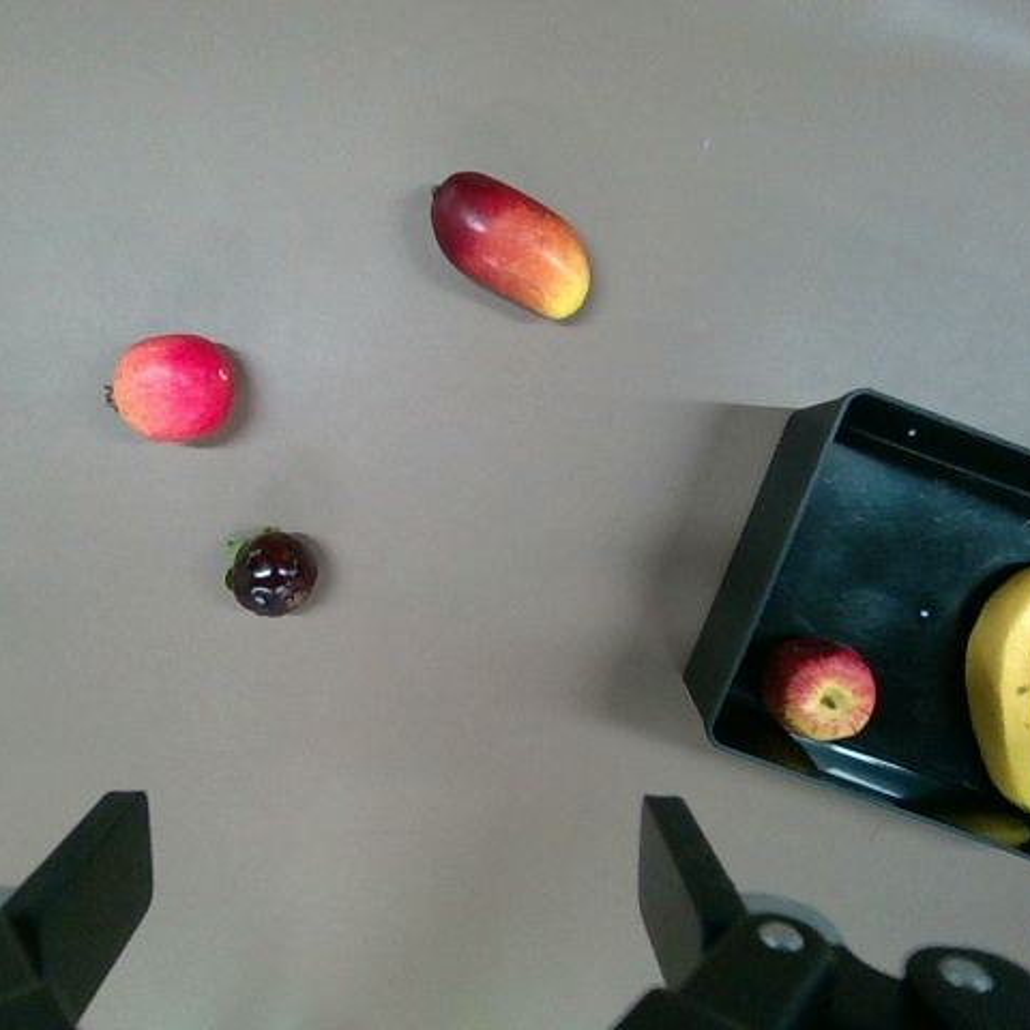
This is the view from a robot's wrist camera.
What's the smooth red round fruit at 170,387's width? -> Maybe 8.2 centimetres.
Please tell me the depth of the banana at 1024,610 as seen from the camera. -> About 57.0 centimetres.
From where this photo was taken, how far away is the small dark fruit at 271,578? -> 57.4 centimetres or so.
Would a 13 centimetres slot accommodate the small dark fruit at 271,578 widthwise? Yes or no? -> yes
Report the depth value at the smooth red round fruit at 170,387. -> Maybe 54.1 centimetres.
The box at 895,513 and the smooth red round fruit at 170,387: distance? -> It comes to 52.0 centimetres.
